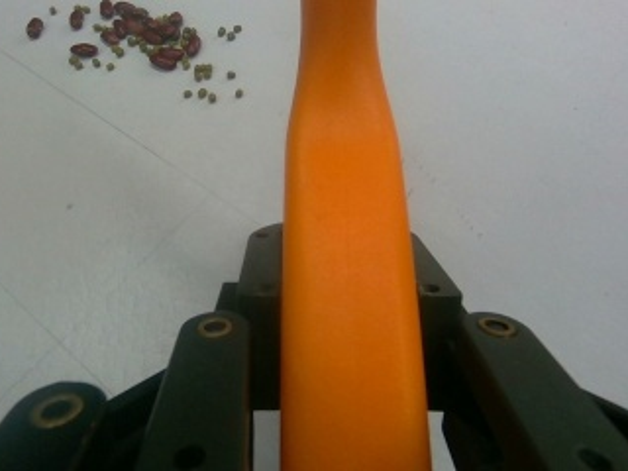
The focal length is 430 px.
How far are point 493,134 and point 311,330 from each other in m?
0.20

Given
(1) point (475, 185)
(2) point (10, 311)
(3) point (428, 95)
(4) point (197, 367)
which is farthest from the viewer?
(3) point (428, 95)

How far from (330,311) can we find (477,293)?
134mm

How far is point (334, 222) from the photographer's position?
3.04 inches

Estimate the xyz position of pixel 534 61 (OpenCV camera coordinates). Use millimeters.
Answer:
(130, -102, 257)

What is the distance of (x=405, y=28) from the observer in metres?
0.27

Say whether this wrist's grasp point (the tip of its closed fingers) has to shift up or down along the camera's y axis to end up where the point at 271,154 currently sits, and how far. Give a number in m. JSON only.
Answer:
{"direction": "up", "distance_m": 0.048}

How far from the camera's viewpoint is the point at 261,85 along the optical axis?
24.1 centimetres

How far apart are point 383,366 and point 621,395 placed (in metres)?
0.15

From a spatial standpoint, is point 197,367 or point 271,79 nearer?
point 197,367

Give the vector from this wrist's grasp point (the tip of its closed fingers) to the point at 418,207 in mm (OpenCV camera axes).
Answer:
(47, -20, 93)

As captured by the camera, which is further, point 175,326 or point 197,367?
point 175,326

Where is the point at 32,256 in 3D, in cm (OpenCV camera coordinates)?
(-12.8, 0.9, 18.6)

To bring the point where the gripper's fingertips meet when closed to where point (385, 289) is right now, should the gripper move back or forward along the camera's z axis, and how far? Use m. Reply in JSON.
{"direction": "back", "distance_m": 0.040}

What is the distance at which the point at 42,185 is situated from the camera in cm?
20.4

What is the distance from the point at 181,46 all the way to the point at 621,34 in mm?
269

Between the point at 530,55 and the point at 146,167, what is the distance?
231 millimetres

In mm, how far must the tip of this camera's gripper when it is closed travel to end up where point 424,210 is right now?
106

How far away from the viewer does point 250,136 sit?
0.730ft

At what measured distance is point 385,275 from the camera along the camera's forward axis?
7.3cm

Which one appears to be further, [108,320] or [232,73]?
[232,73]

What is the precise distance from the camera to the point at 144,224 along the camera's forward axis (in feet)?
0.64

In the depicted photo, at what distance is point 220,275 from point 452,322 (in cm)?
12.5

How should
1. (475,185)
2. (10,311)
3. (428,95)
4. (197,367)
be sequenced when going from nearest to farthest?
(197,367), (10,311), (475,185), (428,95)

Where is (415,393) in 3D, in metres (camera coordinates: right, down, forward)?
(0.015, 0.024, 0.066)

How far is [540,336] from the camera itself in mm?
179

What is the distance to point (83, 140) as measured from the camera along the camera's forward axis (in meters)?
0.22
